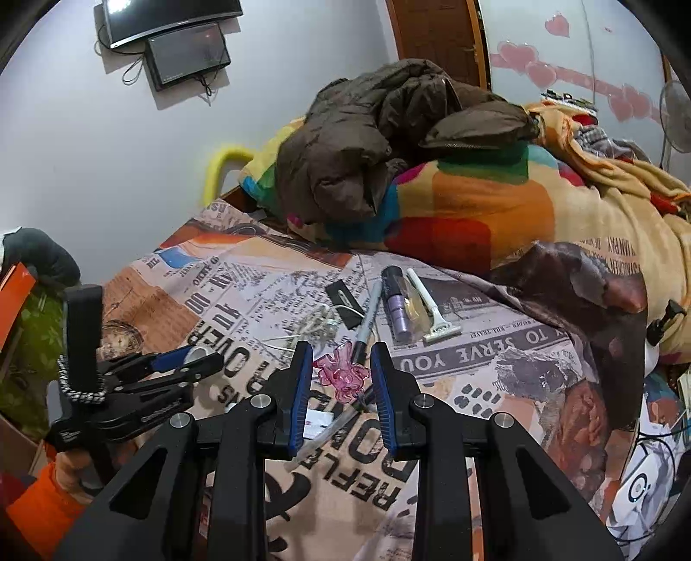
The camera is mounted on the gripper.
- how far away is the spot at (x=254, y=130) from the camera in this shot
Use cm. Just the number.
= 124.3
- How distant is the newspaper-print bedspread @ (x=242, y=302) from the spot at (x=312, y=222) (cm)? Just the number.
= 16.3
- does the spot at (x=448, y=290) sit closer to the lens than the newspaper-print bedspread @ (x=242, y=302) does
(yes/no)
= yes
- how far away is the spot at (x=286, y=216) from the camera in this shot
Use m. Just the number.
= 0.613
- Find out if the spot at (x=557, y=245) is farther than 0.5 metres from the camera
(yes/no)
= no
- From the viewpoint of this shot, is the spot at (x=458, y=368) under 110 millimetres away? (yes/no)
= no
